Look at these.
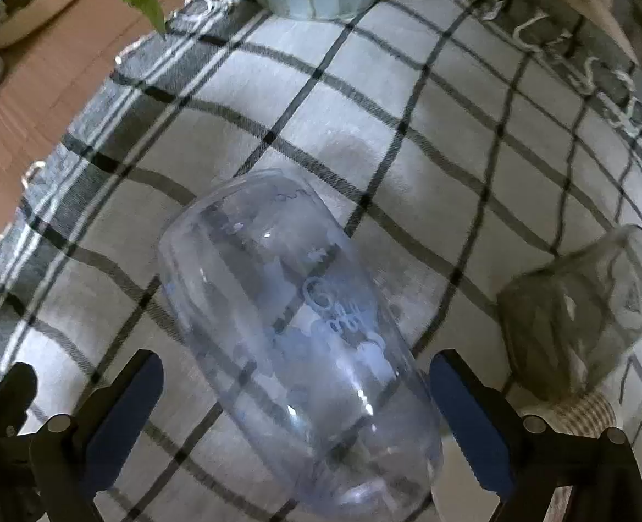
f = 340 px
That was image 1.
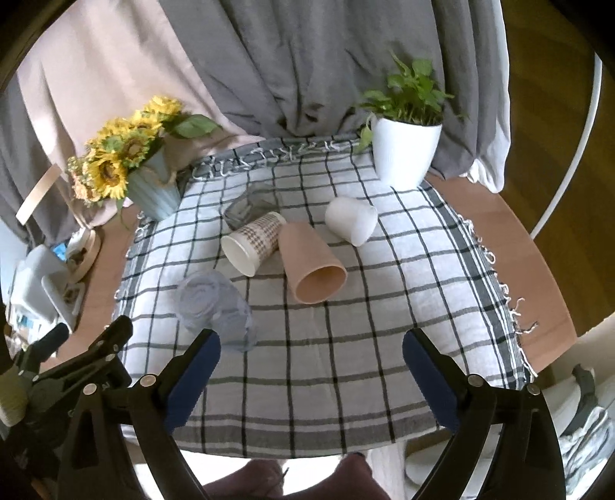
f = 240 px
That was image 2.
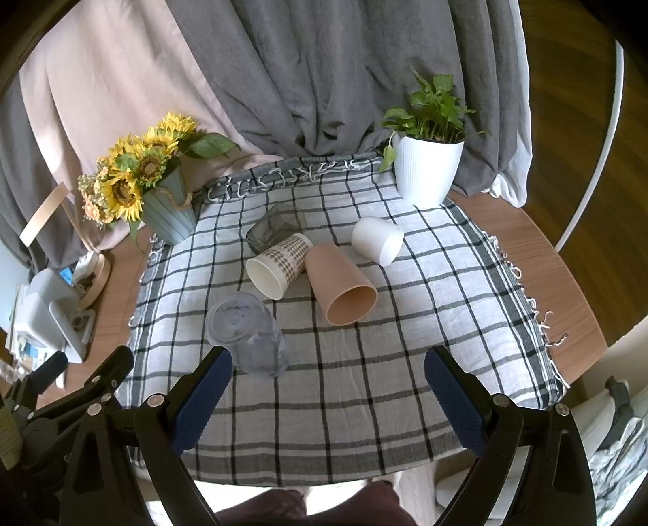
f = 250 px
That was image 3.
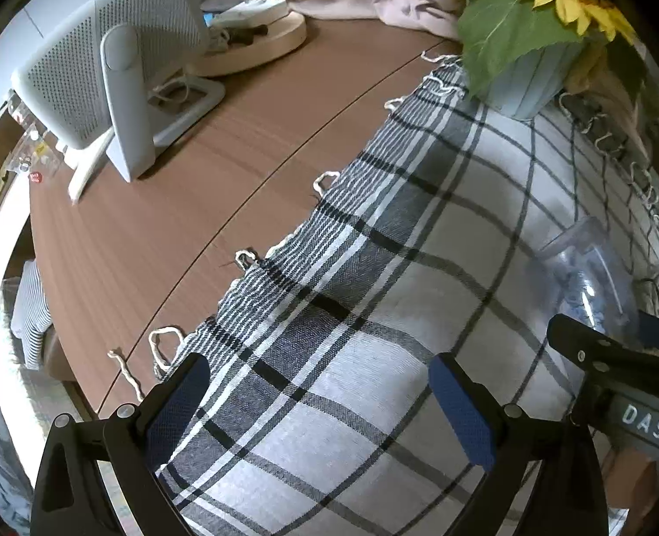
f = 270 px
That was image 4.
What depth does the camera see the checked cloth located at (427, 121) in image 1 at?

I'd say 7.2 inches.

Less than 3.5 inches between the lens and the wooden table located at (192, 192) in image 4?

No.

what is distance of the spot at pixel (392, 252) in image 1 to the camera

6.6 inches.

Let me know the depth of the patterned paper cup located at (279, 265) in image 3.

Maybe 13.5 inches.

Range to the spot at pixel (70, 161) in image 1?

The spot at pixel (70, 161) in image 1 sits about 6.5 inches away.

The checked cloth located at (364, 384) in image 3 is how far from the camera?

That's 11.5 inches.

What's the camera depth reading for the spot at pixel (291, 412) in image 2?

Approximately 9.9 inches.

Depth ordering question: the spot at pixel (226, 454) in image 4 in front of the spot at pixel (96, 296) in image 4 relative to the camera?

Yes.

